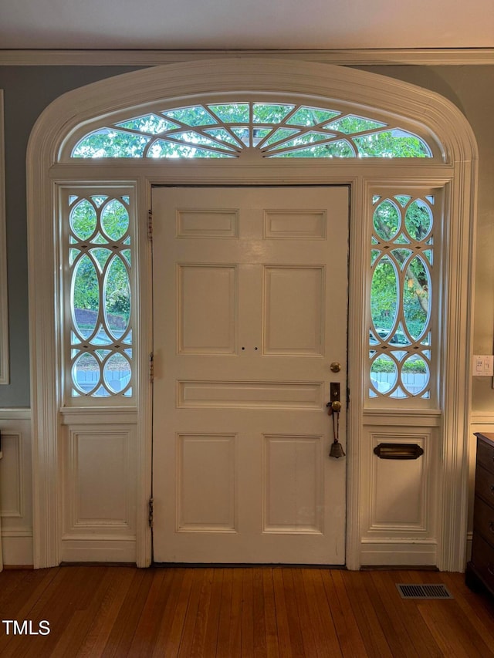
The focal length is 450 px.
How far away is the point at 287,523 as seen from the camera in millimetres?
2490

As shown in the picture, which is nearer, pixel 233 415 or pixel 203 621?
pixel 203 621

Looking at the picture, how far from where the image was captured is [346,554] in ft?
8.12

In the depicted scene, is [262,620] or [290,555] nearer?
[262,620]

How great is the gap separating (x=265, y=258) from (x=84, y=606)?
196 cm

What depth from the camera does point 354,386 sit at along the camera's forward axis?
2441 mm

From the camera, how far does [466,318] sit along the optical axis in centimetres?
240

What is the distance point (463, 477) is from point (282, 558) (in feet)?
3.58

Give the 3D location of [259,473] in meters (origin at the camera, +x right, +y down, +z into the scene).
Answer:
(0.07, 0.80, 2.48)

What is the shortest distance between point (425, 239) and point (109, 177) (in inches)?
69.4

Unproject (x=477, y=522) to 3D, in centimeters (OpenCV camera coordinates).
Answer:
(120, 101, 233)

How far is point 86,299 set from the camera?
8.25ft

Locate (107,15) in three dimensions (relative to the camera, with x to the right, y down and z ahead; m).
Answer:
(-0.65, -1.46, 2.08)

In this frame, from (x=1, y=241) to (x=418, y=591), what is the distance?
9.42 feet

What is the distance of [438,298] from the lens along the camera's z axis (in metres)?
2.46

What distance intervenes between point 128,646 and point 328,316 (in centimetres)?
179

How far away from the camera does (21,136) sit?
241 cm

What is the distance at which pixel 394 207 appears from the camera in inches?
97.0

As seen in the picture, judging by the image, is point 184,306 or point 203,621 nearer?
point 203,621

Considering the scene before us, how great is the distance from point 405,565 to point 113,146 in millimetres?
2840

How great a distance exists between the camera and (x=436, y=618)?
2.09m
